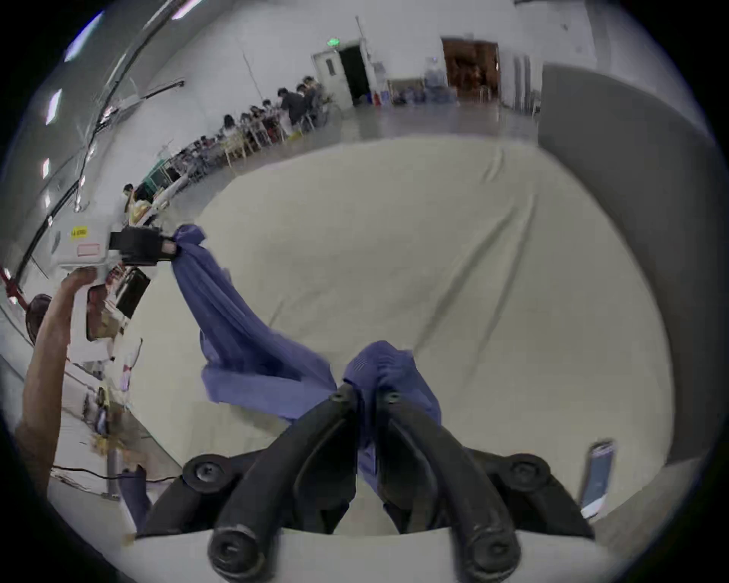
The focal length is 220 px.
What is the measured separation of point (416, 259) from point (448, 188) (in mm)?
332

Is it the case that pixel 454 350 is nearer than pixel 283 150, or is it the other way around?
pixel 454 350

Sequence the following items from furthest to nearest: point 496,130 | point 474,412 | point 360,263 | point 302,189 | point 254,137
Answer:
point 254,137
point 496,130
point 302,189
point 360,263
point 474,412

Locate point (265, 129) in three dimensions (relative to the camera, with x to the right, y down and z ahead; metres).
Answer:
(-2.232, -3.672, 3.659)

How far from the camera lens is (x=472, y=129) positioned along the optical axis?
249.9 cm

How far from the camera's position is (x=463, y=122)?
2.827 m

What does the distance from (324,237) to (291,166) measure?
775mm

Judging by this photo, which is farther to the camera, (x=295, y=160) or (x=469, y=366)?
(x=295, y=160)

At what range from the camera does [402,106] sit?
4.214m

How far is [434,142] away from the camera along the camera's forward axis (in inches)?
34.45

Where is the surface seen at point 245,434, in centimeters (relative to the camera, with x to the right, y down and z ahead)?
(-22.2, 26.6, 30.5)

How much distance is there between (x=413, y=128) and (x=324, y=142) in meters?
1.467

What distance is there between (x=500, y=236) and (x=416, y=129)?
3.328 m

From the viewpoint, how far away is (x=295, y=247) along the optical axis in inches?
22.62

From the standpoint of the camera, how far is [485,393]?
283 mm

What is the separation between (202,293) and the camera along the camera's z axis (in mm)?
273

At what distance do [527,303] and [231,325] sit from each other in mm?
531

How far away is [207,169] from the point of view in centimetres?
460.1

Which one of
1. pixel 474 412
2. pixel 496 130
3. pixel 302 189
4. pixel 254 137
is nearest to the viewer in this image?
pixel 474 412

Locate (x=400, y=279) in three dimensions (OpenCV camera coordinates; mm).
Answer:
(74, -25, 440)

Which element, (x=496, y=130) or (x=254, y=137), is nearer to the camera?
(x=496, y=130)

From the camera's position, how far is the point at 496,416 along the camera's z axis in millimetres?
258

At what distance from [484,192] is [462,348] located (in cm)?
51.4
